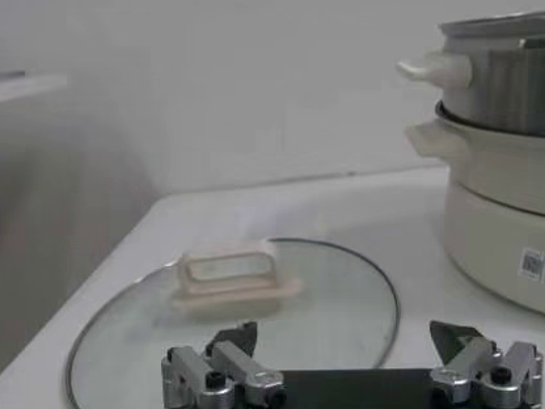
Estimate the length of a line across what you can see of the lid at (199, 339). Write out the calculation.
True size ≈ 28.3 cm
Opposite edges: (67, 385), (385, 275)
Apparent size = √((385 − 67)² + (385 − 275)²) = 336 px
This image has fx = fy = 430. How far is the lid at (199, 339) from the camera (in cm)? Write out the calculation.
Distance from the camera = focal length × true size ÷ apparent size = 430 × 28.3 ÷ 336 = 36.2 cm
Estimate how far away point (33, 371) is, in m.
0.350
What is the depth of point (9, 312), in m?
0.817
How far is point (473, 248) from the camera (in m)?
0.368
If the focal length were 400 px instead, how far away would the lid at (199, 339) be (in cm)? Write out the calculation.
Distance from the camera = focal length × true size ÷ apparent size = 400 × 28.3 ÷ 336 = 33.7 cm
